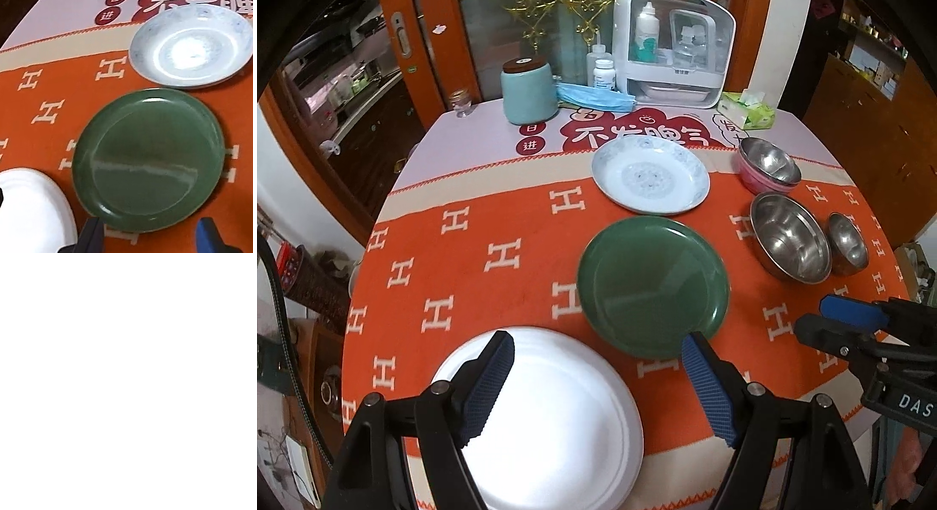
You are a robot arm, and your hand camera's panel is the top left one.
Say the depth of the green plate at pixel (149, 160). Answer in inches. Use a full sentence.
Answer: The z-distance from the camera to the green plate at pixel (149, 160) is 12.0 in.
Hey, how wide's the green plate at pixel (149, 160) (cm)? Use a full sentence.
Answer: The green plate at pixel (149, 160) is approximately 17.9 cm in width.
